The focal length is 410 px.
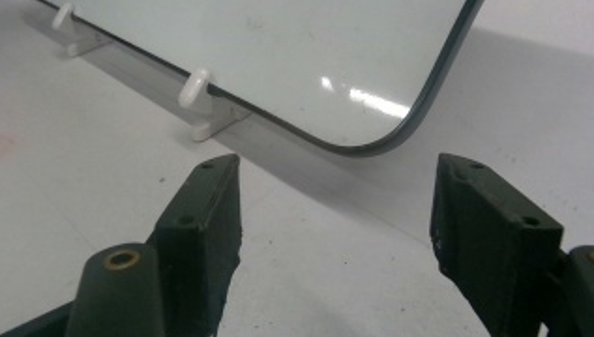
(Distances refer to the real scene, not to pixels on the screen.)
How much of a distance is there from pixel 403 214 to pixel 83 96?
0.751ft

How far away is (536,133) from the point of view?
0.708 feet

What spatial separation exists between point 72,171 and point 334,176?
0.145 metres

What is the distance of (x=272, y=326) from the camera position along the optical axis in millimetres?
153

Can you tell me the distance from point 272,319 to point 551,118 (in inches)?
7.30

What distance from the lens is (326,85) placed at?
181mm

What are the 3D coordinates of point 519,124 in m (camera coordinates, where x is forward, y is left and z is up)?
(0.222, -0.123, 0.024)

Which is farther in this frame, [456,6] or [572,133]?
[572,133]

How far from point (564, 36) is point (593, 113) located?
93 mm

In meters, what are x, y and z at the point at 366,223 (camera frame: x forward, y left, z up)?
(0.182, -0.031, -0.025)

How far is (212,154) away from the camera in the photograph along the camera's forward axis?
224mm

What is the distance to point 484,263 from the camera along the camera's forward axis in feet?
0.255

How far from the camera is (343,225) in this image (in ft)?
0.600

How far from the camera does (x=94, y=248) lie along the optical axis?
18.6 cm

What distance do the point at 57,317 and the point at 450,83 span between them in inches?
9.73

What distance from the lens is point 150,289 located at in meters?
0.062

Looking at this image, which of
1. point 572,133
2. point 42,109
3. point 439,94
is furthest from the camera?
point 42,109

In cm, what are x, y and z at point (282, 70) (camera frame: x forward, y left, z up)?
(19.5, 0.7, 4.7)

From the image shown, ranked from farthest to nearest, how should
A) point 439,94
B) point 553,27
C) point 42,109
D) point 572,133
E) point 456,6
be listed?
point 553,27 > point 42,109 > point 439,94 > point 572,133 > point 456,6

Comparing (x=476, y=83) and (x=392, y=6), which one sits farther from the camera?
(x=476, y=83)

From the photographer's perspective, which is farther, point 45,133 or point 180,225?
point 45,133

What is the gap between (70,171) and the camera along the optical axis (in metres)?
0.226

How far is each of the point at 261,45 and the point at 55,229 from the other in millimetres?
134
